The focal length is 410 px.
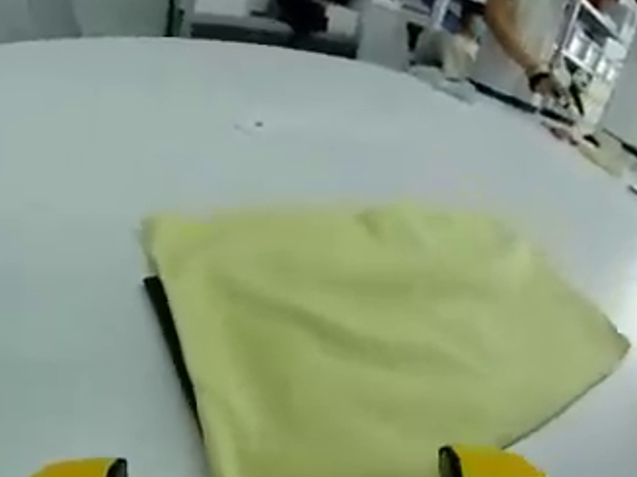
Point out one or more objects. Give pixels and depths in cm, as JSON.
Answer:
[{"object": "yellow folded garment", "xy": [373, 349], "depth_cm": 23.1}, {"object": "template", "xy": [170, 345], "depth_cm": 19.9}]

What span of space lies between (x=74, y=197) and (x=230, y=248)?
13.4 cm

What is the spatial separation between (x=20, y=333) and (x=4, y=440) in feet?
0.209

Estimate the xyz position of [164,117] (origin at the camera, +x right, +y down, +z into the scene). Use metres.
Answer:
(-0.174, -0.142, 0.439)

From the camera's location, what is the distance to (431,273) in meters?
0.306

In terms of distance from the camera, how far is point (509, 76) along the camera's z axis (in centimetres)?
140.2

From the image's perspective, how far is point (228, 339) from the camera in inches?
8.14

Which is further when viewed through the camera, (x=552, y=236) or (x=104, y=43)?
(x=104, y=43)

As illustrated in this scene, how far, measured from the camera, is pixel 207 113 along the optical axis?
47.7 centimetres

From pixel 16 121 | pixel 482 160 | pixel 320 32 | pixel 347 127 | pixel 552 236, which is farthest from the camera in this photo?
pixel 320 32

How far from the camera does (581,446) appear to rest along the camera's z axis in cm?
20.5

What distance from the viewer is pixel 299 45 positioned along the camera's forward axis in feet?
6.786

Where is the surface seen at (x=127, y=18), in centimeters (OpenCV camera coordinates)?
(-111.0, -135.7, 204.5)

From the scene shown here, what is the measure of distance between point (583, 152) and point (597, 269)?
0.993 metres

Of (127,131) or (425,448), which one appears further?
(127,131)

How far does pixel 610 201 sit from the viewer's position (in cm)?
76.7

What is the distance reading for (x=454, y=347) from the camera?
0.817 ft

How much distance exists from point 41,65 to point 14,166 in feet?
1.337
